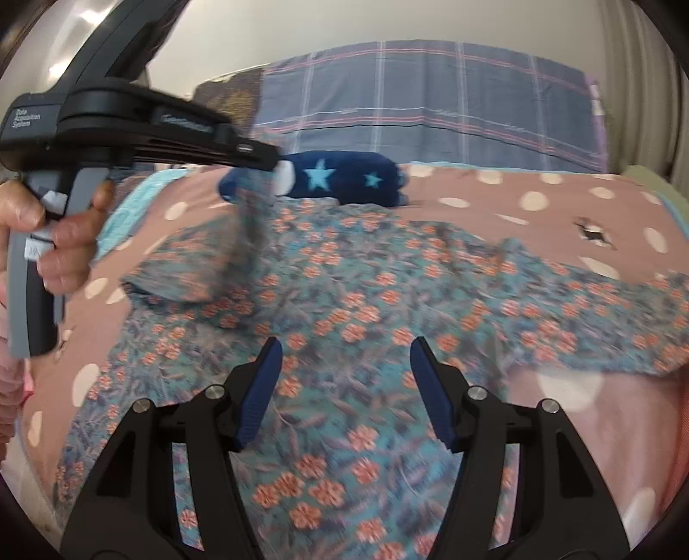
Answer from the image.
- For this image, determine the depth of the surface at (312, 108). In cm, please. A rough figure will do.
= 88
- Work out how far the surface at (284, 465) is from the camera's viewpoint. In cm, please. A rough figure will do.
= 15
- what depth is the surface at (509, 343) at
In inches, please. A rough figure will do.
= 7
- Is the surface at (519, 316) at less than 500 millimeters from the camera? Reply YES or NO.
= YES
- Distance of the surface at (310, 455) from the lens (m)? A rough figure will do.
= 0.15
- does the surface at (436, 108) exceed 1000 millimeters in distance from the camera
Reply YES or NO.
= NO
